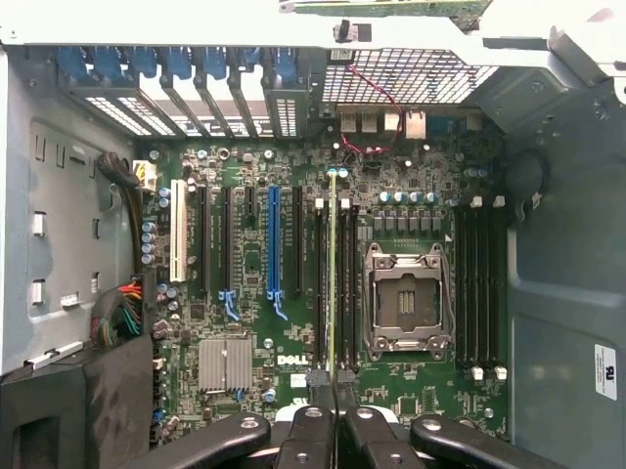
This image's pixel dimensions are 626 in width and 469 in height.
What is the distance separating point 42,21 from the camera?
0.613 feet

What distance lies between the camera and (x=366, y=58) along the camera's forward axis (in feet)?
0.765

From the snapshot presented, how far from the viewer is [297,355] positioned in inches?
13.24

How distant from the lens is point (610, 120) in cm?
22.8

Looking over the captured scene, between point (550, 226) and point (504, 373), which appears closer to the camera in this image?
point (550, 226)

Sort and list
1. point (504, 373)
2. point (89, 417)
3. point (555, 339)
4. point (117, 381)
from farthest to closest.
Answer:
point (504, 373), point (555, 339), point (117, 381), point (89, 417)

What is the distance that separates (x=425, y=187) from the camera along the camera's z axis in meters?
0.343

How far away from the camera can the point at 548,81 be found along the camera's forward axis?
0.225 m

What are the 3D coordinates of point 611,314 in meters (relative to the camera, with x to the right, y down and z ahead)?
(0.180, 0.045, 0.229)

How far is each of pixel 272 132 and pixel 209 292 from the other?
0.484 ft

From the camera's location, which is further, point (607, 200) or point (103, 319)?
point (103, 319)

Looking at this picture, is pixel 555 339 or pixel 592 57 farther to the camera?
pixel 555 339

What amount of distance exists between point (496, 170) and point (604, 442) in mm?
217

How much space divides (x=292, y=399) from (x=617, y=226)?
0.270 meters

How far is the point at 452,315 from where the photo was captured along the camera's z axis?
0.336m

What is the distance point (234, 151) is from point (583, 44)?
10.01 inches

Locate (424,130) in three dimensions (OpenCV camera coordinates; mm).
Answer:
(92, -89, 315)

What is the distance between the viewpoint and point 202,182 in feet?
1.109

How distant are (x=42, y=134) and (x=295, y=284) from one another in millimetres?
205

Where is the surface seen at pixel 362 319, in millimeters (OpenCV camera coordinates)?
(44, 70, 337)

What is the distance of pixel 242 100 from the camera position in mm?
251

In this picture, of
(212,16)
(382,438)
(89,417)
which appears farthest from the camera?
(89,417)

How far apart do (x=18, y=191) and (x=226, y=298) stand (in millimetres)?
164
